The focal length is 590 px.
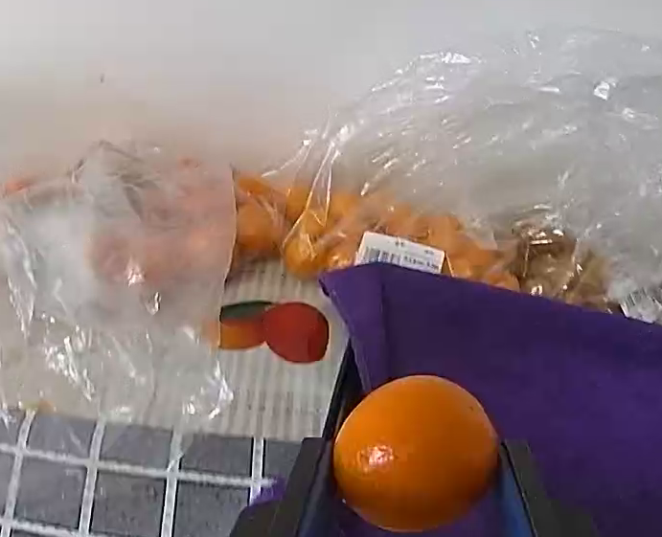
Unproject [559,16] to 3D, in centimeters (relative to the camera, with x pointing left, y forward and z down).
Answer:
(-16.2, 38.1, -18.9)

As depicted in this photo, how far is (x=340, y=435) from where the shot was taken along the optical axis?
0.110 m

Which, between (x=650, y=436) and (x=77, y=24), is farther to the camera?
(x=77, y=24)

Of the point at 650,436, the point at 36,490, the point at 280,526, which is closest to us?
the point at 280,526

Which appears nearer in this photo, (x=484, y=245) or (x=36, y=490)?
(x=36, y=490)

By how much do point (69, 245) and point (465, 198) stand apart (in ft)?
0.876

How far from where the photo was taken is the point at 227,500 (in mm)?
270

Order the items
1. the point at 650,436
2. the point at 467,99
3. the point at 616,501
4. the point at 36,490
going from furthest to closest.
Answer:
the point at 467,99, the point at 650,436, the point at 616,501, the point at 36,490

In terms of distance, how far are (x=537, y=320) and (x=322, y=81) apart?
9.11 inches

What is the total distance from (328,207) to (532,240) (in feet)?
0.496

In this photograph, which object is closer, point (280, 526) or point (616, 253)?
point (280, 526)

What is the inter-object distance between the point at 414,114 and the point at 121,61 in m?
0.230

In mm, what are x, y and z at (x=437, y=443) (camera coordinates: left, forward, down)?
(-19, 102, 32)

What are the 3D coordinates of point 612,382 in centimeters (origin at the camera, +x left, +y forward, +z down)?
(-18.4, 35.1, 7.4)

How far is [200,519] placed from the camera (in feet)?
0.858

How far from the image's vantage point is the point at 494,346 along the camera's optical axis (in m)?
0.360

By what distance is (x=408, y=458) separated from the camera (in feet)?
0.329

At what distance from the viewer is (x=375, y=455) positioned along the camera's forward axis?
0.336 feet

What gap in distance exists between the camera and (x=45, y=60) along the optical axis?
41.7cm

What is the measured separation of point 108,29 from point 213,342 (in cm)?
27.3

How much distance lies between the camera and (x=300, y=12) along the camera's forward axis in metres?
0.395

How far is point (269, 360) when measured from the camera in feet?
1.157

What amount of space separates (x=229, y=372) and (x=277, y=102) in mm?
210
